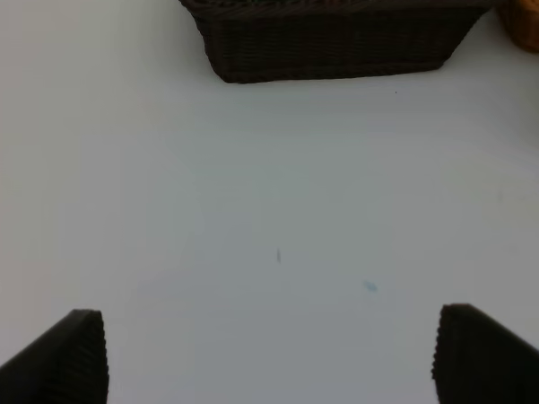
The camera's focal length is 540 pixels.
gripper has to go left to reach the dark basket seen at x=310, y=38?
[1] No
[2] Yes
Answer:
[1]
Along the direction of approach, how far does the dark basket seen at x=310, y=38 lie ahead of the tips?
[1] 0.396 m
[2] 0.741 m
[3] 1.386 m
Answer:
[1]
